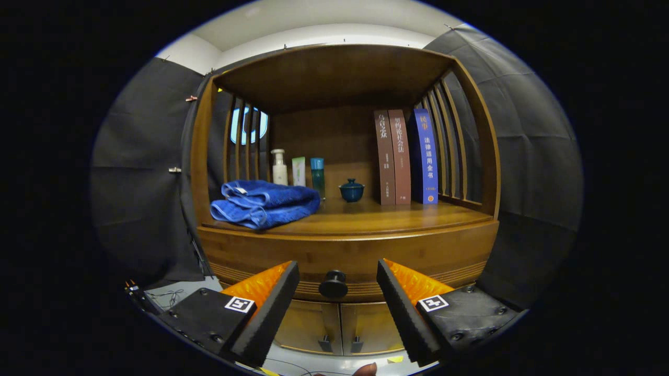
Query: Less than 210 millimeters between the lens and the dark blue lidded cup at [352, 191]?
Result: no
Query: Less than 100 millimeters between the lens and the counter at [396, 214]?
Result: no
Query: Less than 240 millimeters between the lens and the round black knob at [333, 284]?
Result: yes
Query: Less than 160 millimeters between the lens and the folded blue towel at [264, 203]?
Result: no
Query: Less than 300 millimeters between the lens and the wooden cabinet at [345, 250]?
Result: yes
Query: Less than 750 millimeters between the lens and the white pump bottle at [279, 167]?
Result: yes
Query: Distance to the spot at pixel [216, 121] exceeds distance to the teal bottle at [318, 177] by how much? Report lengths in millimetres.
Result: 378 millimeters
